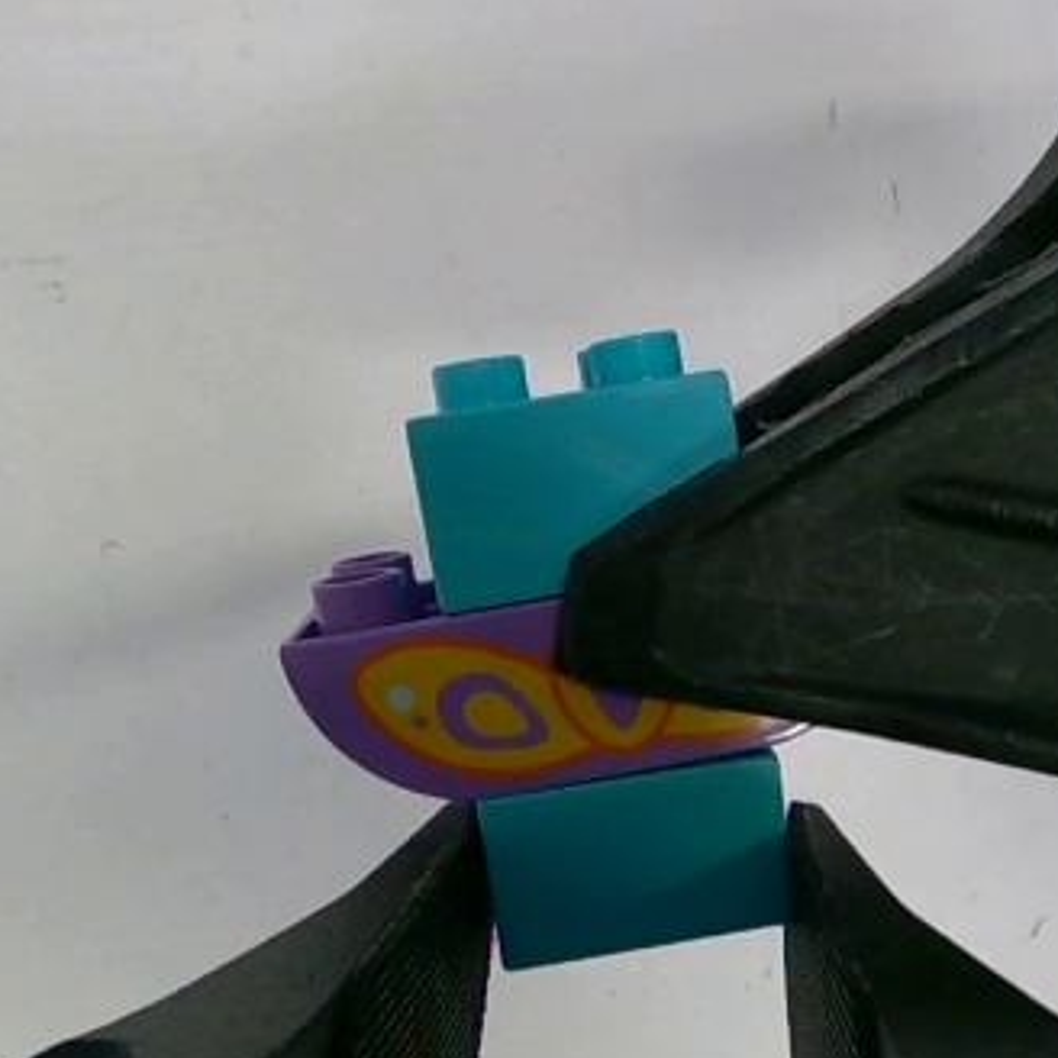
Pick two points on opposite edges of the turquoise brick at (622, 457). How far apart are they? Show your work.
Physical size ≈ 3.1 cm
Opposite edges: (417, 495), (735, 437)
Size in pixels = sqrt((735 - 417)^2 + (495 - 437)^2) = 323 px
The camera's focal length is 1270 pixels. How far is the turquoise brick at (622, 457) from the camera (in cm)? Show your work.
Depth = focal length * physical size / size in pixels = 1270 * 3.1 / 323 = 12.2 cm
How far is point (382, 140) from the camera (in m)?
0.32
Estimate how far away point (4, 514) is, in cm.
27.4
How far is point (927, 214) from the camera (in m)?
0.44
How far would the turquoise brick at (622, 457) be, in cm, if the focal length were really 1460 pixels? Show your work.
Depth = focal length * physical size / size in pixels = 1460 * 3.1 / 323 = 14.0 cm
